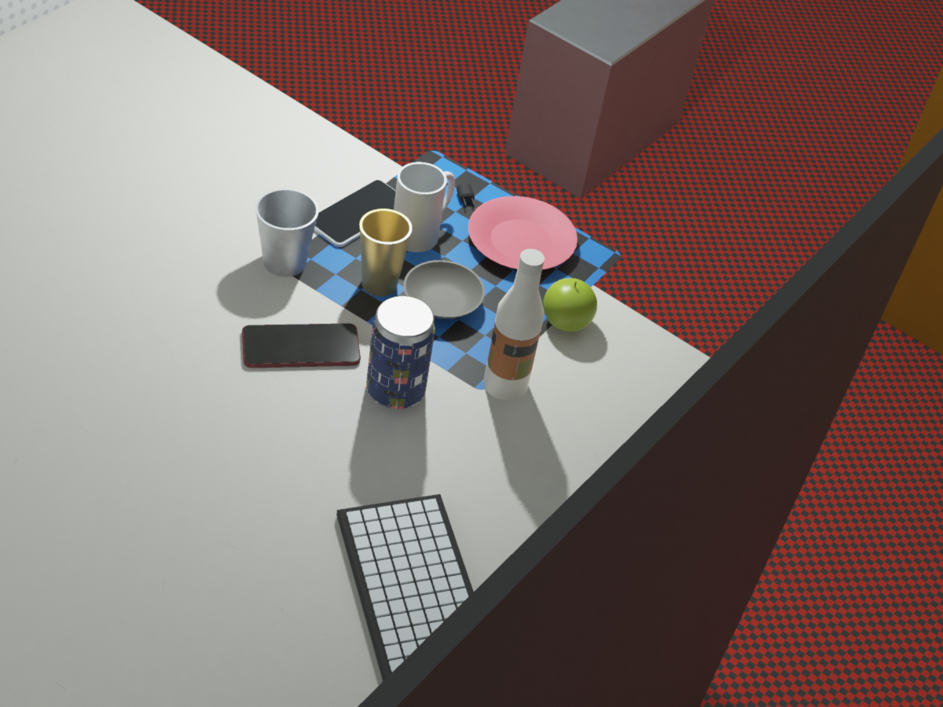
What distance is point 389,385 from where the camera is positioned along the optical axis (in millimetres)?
1840

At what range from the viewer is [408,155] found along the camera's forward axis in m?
3.48

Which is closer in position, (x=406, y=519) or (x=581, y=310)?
(x=406, y=519)

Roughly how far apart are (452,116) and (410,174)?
1582 millimetres

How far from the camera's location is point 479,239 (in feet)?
6.91

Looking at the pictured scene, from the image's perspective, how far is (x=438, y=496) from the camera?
5.810 ft

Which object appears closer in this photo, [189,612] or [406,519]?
[189,612]

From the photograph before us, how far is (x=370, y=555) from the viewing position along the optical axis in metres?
1.69

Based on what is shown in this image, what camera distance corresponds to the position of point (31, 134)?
216.4 cm

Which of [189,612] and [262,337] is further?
[262,337]

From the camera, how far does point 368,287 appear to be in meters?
2.01

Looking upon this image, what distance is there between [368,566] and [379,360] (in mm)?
276

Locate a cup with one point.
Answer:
[383,250]

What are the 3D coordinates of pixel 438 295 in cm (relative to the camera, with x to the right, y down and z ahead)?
(-4.6, -8.1, 202.8)

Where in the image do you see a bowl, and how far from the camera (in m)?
(445,288), 2.039 m

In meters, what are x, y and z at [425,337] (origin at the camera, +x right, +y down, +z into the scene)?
(-0.057, -0.020, 1.797)

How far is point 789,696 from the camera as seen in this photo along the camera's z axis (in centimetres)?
256.7

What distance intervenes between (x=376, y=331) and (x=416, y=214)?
293mm

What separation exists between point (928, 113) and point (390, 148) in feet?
4.11
